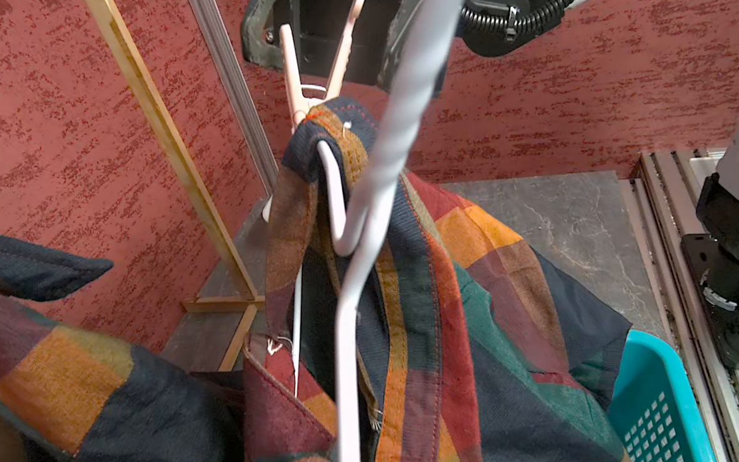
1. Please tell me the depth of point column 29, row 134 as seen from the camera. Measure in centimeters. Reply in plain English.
Relative to the camera, point column 29, row 134 sits at a depth of 49.2 cm.
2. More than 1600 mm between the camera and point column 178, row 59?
No
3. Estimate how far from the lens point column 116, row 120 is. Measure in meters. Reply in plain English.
The z-distance from the camera to point column 116, row 120 is 0.611 m.
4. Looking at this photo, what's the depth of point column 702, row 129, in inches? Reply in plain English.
The z-distance from the camera to point column 702, row 129 is 29.0 in.
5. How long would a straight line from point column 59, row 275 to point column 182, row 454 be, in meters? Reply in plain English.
A straight line from point column 59, row 275 to point column 182, row 454 would be 0.097 m long.
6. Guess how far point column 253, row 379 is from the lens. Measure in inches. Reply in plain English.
The distance from the camera to point column 253, row 379 is 5.2 in.
